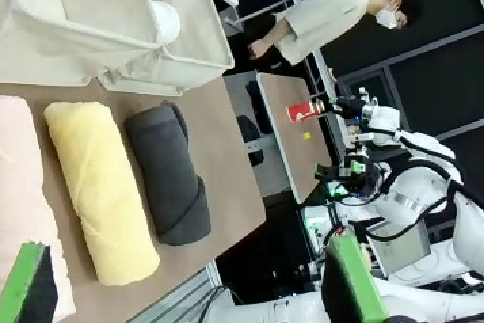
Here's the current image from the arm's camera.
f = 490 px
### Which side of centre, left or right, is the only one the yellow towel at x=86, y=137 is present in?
Left

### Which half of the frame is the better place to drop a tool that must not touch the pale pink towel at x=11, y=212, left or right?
Right

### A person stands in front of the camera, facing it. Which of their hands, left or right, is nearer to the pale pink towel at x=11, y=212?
Right

